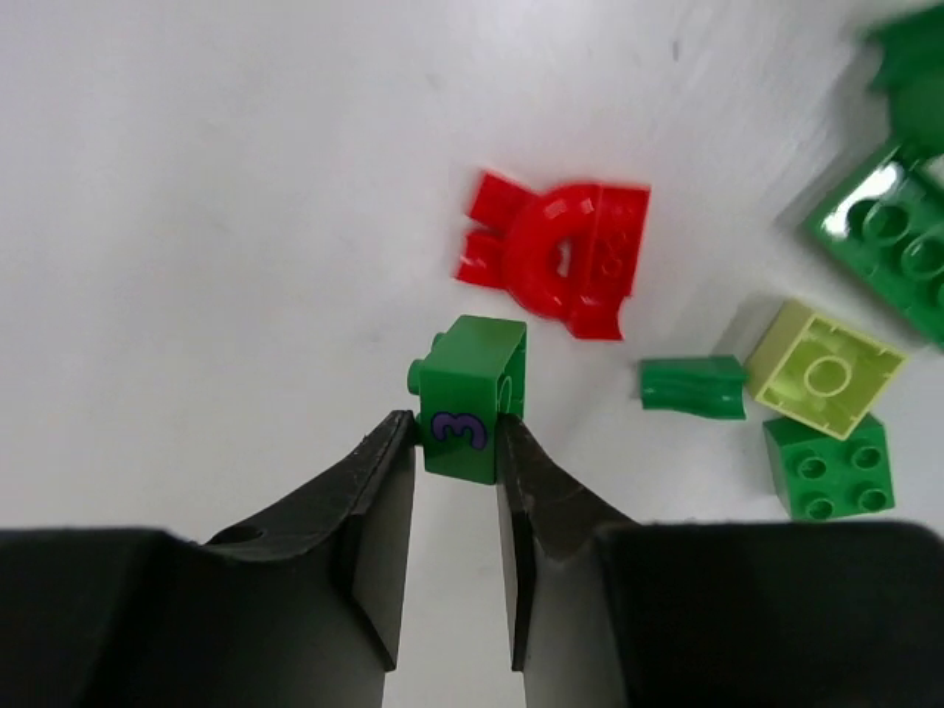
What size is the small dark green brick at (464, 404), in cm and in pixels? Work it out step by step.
True size ≈ 4.4 cm
Edge pixels: (462, 479), (468, 315)
Apparent size = √((468 - 462)² + (479 - 315)²) = 164 px
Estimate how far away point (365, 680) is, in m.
0.08
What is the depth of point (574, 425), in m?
0.21
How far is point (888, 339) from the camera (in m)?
0.19
